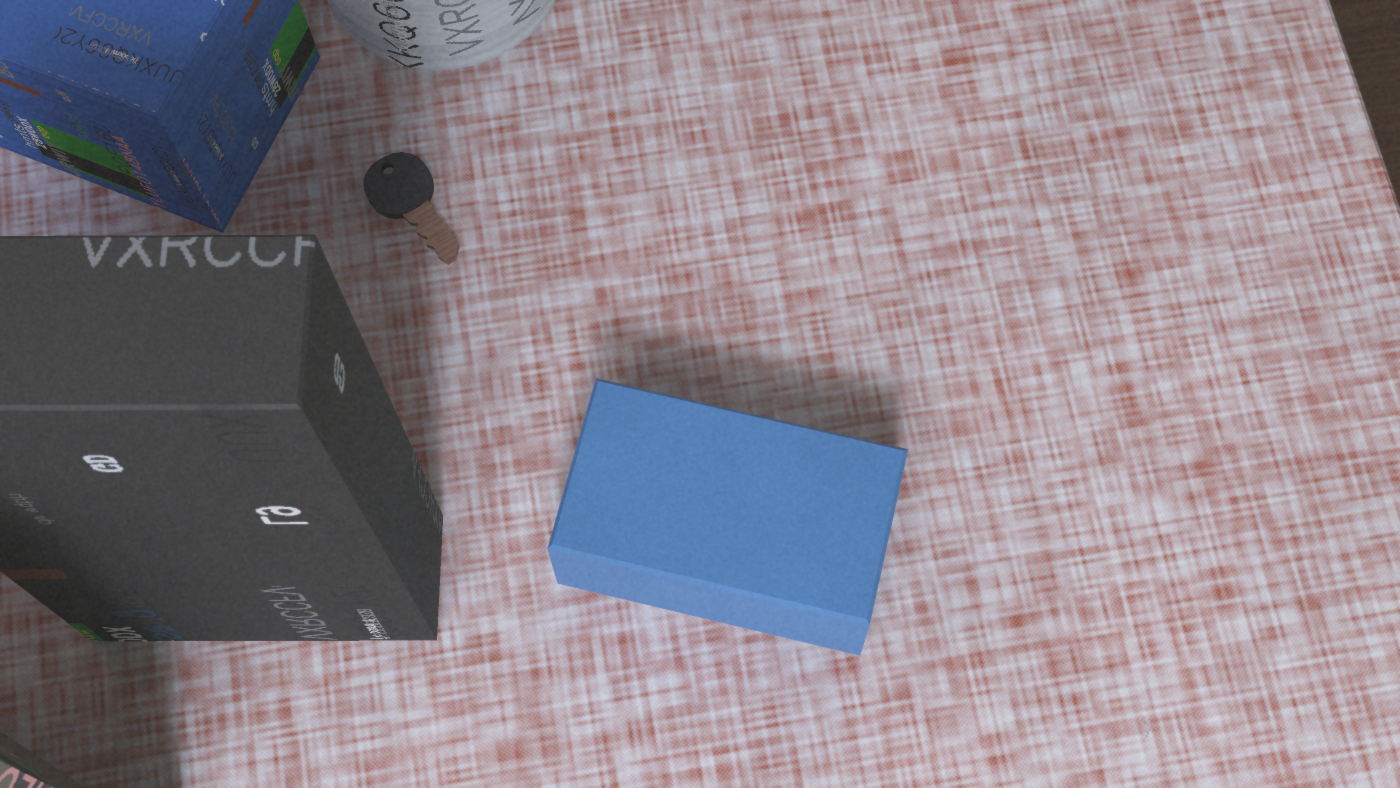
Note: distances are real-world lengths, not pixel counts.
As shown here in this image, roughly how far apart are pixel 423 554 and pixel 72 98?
158mm

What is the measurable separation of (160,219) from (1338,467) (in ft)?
1.160

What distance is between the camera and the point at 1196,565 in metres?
0.532

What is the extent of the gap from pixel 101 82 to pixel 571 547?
0.177m

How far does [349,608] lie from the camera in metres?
0.492

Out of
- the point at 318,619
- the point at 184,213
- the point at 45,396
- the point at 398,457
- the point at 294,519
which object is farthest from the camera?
the point at 184,213

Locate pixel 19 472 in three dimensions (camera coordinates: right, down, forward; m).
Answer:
(-0.139, 0.016, 0.388)

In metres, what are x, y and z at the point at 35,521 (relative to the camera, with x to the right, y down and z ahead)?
(-0.147, 0.028, 0.420)

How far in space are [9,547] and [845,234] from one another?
0.255 meters

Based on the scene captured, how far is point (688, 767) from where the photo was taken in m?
0.513

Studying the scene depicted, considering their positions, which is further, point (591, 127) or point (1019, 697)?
point (591, 127)

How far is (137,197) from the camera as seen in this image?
572 mm

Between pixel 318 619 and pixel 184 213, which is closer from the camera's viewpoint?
pixel 318 619

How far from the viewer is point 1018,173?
576 millimetres

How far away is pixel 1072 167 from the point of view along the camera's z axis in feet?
1.891

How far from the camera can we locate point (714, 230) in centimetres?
57.0

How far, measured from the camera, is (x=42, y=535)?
1.411 ft
